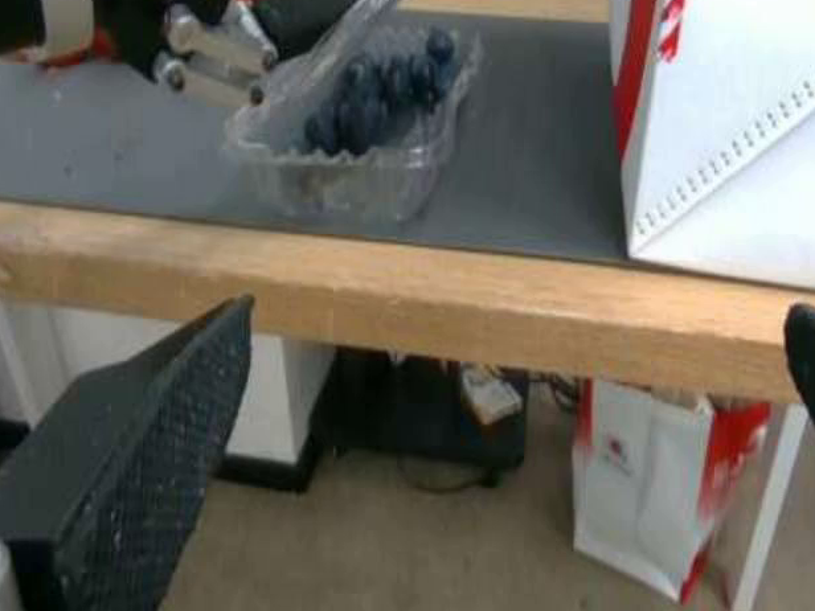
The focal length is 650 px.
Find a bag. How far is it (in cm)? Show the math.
Location: (656, 460)
Edge pixels: (573, 479), (727, 502)
Apparent span = √((727 - 573)² + (502 - 479)²) = 156 px
Real span ≈ 25.7 cm
Depth = focal length · real span / apparent span = 650 · 25.7 / 156 = 107.1 cm
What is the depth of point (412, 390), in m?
1.403
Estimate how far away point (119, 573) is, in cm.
7.8
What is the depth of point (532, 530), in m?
1.239
